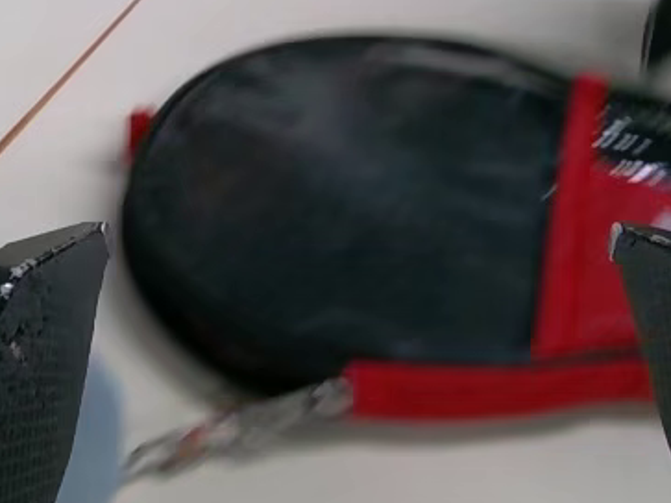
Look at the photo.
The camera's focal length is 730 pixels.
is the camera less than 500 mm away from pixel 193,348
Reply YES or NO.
YES.

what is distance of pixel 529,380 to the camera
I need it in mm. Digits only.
204

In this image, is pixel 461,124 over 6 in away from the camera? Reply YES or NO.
YES.

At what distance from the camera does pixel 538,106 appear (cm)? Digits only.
29.1

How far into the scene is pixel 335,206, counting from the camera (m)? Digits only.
0.253

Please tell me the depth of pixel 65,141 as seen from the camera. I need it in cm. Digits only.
28.4

